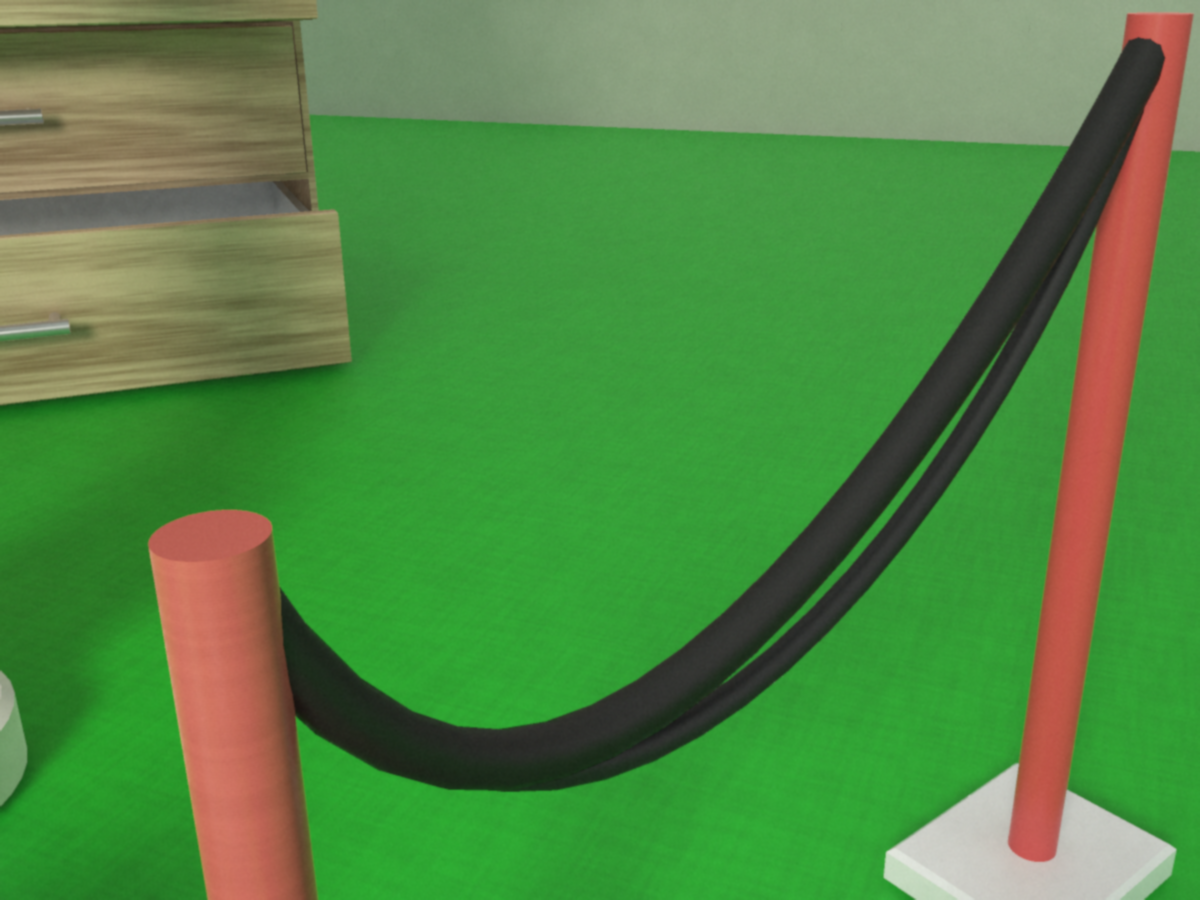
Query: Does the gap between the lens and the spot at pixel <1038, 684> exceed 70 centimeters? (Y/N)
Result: N
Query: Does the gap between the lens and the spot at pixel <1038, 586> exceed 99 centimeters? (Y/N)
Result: N
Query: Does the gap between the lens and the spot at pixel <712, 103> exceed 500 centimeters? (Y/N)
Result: N
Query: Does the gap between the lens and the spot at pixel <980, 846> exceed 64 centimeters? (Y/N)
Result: N
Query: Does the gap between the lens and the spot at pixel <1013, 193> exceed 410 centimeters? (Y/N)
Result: N
